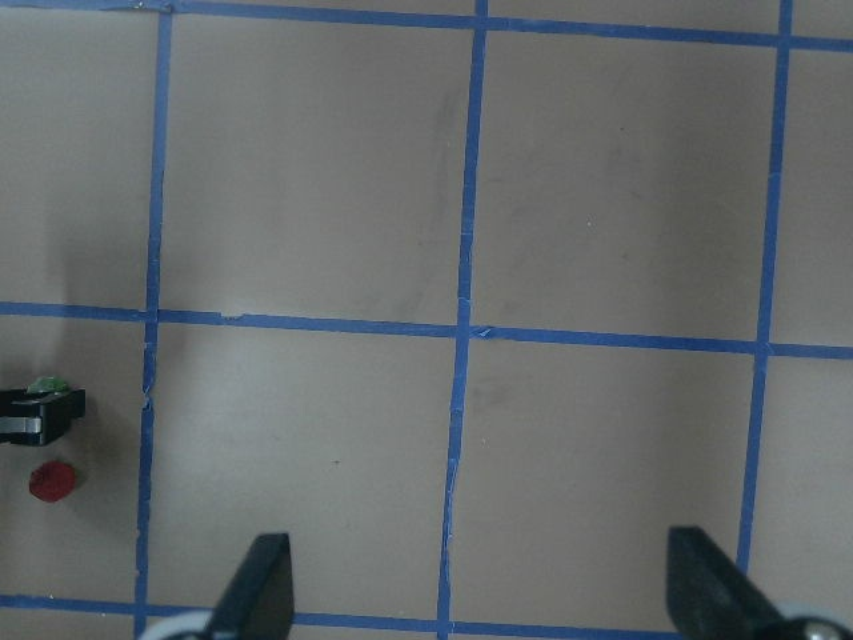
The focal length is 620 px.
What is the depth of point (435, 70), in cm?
48.0
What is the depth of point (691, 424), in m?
0.493
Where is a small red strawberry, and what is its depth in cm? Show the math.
Position in the image: (51, 480)
Edges: (52, 462), (52, 502)
Apparent span = 502 - 462 = 40 px
Real span ≈ 3.0 cm
Depth = focal length × real span / apparent span = 620 × 3.0 / 40 = 46.5 cm
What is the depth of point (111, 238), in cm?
48.4
